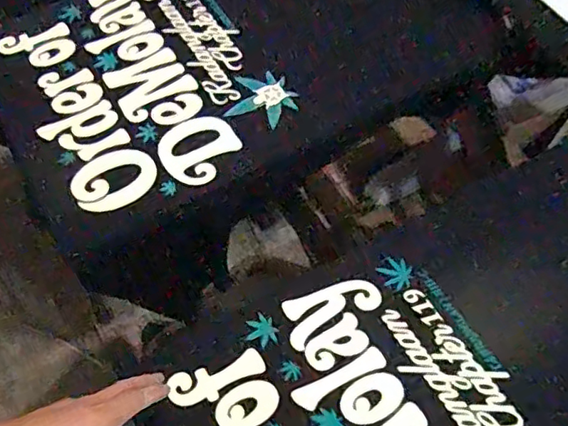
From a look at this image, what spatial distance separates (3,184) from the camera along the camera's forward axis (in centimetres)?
63.9

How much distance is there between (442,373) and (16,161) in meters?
0.55

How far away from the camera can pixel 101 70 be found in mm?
758

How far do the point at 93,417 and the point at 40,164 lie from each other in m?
0.38

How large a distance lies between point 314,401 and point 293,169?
300 mm

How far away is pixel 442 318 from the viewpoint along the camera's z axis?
608 millimetres

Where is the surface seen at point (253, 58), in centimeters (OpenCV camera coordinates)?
(-4.9, -20.8, 78.0)

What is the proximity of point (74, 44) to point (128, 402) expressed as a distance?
1.841 feet

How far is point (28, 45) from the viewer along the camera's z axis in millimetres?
775

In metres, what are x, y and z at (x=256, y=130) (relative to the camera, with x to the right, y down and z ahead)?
(-0.042, -0.105, 0.731)

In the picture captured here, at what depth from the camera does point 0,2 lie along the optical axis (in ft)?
3.34

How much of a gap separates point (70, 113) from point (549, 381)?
0.64 m

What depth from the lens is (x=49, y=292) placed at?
0.64 meters

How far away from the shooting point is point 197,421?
20.77 inches

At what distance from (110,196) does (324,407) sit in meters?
0.35

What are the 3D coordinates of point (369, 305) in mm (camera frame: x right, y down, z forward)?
(86, 101, 608)

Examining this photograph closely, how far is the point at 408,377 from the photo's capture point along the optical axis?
0.57 metres

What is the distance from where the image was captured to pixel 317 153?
74.3 centimetres
